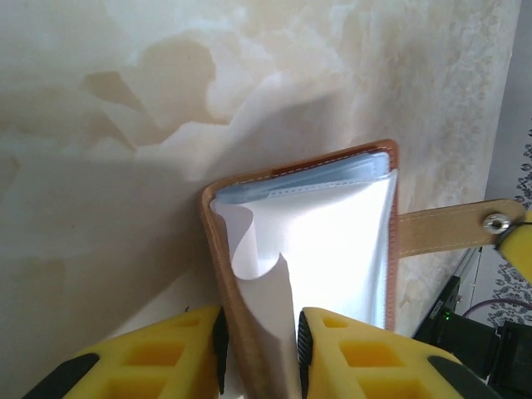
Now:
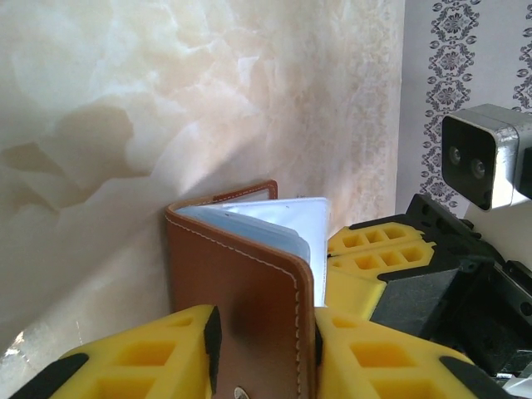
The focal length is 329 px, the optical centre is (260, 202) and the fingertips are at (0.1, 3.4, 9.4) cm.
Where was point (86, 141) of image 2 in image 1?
[168, 77]
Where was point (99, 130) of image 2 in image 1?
[181, 67]
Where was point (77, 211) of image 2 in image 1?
[154, 152]
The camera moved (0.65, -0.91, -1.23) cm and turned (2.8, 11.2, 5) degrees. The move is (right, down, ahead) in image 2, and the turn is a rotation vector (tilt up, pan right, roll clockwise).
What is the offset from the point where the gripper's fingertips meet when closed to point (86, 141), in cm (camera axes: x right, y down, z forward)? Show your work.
In image 1: (168, 77)
Lens distortion: small
Corrected for the turn = (168, 77) rotated by (-2.8, -11.2, -5) degrees = (85, 98)
Shift in y = 98 - 141 = -43 px
Pixels from centre = 98 - 202 = -104 px
Depth = (focal length * move down - pixels from centre * move ahead) / shift = (329 * (-0.91) - (-104) * (-1.23)) / (-43) = (-299.39 - 127.92) / (-43) = -427.31 / (-43) = 9.9 cm
Right of the camera = (x - centre x) * depth / focal length = (86 - 260) * 9.9 / 329 = -5.2 cm
Down from the camera = (y - centre y) * depth / focal length = (141 - 202) * 9.9 / 329 = -1.8 cm
From the fingertips = (right, down, depth) - fingertips = (-5.2, -1.8, 9.9) - (0.1, 3.4, 9.4) = (-5.3, -5.2, 0.5) cm
Between the fingers? no
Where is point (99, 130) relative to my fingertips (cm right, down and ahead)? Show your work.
In image 1: (181, 67)
Lens distortion: small
Corrected for the turn = (181, 67) rotated by (-2.8, -11.2, -5) degrees = (99, 87)
Shift in y = 87 - 130 = -43 px
Pixels from centre = 87 - 202 = -115 px
Depth = (focal length * move down - pixels from centre * move ahead) / shift = (329 * (-0.91) - (-115) * (-1.23)) / (-43) = (-299.39 - 141.45) / (-43) = -440.84 / (-43) = 10.3 cm
Right of the camera = (x - centre x) * depth / focal length = (99 - 260) * 10.3 / 329 = -5.0 cm
Down from the camera = (y - centre y) * depth / focal length = (130 - 202) * 10.3 / 329 = -2.3 cm
From the fingertips = (right, down, depth) - fingertips = (-5.0, -2.3, 10.3) - (0.1, 3.4, 9.4) = (-5.1, -5.7, 0.9) cm
Between the fingers? no
